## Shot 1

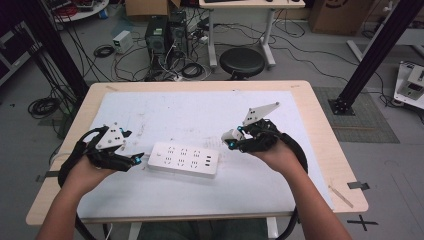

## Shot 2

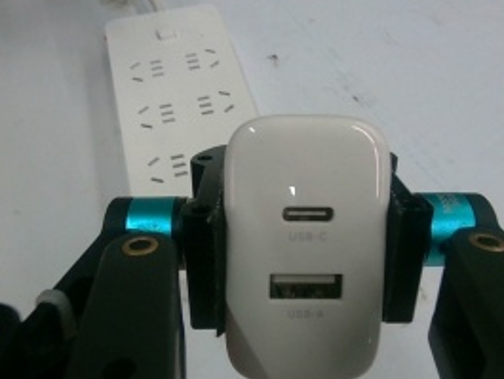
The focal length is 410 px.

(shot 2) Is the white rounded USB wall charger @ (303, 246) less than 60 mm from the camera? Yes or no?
No
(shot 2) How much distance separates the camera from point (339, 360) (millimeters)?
93 mm
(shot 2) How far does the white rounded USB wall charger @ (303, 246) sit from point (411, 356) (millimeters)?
166 mm
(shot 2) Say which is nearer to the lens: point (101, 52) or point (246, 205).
Point (246, 205)
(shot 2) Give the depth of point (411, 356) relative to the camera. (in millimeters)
217 mm
